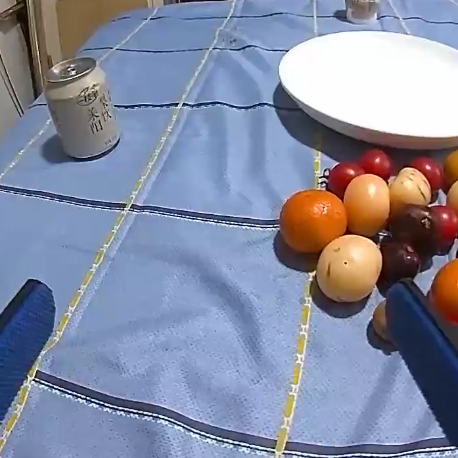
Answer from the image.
distance from camera to the can? Give it in centimetres. A rough figure will do. Return JSON.

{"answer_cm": 36}

Estimate the true distance between the can @ (77,83) and the white oval plate @ (390,89). Give it in centimetres. A rough figure will do. Return JSON.

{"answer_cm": 34}

The white oval plate or the orange @ (314,220), farther from camera? Return JSON.

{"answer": "white oval plate"}

Could a parallel gripper set to 10 centimetres close around the orange @ (314,220)? Return JSON.

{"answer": true}

